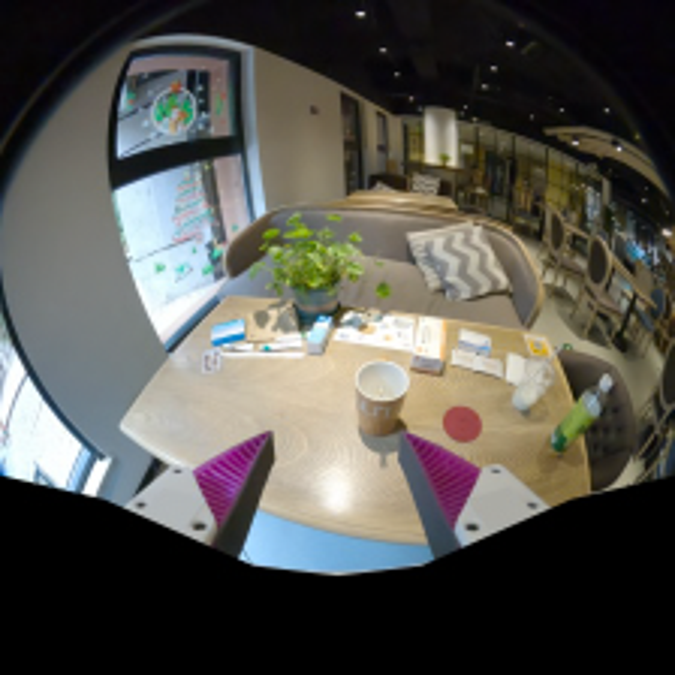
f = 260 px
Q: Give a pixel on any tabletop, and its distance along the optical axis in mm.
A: (272, 408), 544 mm
